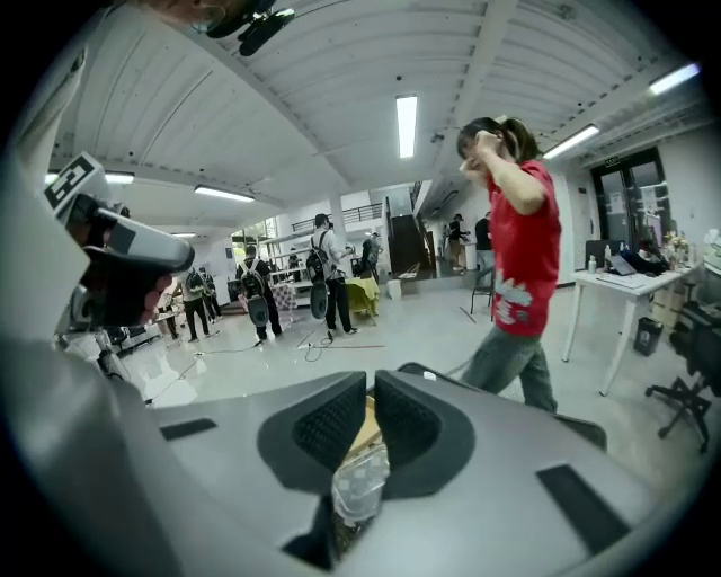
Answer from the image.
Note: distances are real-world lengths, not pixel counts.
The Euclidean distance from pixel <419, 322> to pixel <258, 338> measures 2.65 metres.
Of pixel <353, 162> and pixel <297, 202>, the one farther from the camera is pixel <297, 202>.
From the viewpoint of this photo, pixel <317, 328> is 2.77 metres away.
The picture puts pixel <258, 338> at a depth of 2.56 metres.
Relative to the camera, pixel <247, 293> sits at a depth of 2.24 metres.
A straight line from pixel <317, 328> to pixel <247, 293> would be 1.24 metres long.
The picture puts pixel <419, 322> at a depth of 2.39 metres.
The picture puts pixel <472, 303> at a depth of 2.27 metres.
